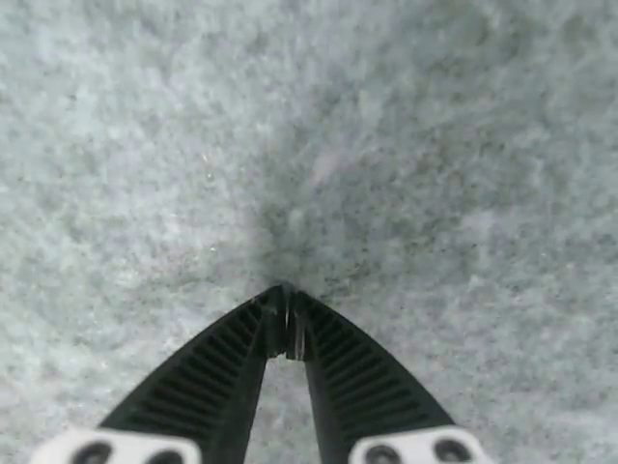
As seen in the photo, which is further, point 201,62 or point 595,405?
point 595,405

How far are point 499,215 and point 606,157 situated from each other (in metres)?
0.03

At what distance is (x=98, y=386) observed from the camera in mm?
131

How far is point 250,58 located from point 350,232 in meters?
0.05

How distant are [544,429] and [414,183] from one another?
8.7cm

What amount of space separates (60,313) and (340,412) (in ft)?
0.28

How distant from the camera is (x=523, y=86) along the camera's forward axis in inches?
3.77

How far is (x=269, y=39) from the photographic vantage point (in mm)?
96

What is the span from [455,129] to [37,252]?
111 mm

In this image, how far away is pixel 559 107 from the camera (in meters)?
0.10

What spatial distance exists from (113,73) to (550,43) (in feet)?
0.31

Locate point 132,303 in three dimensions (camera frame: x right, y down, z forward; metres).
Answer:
(-0.047, 0.021, 0.121)

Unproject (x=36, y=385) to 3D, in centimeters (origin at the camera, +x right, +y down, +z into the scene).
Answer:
(-8.0, 4.8, 13.2)

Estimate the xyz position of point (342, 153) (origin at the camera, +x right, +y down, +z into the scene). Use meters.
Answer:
(0.009, -0.017, 0.103)

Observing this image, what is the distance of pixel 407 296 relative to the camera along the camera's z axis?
0.379ft

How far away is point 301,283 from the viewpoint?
4.55 inches

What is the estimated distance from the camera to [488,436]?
131 mm

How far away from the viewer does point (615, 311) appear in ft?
0.38

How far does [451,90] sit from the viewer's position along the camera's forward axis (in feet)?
0.32

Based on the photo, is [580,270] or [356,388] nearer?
[356,388]
